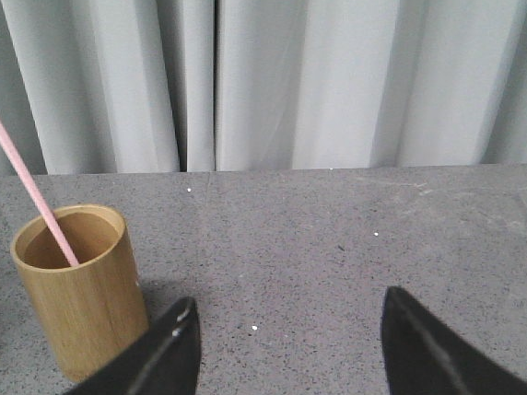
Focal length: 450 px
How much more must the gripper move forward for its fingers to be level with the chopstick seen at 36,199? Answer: 23 cm.
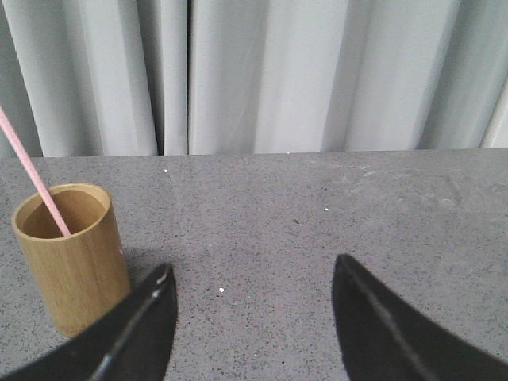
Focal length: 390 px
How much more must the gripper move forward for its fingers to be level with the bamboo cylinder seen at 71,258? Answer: 18 cm.
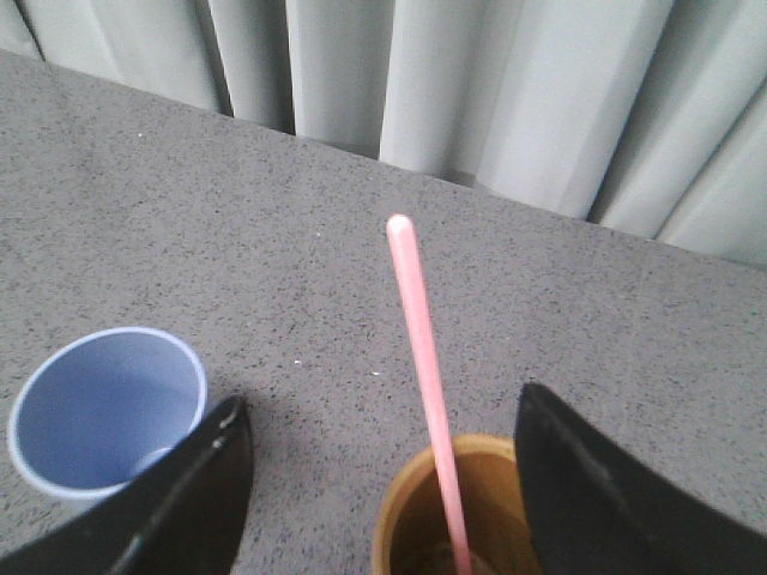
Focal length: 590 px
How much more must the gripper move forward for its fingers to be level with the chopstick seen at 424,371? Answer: 8 cm.
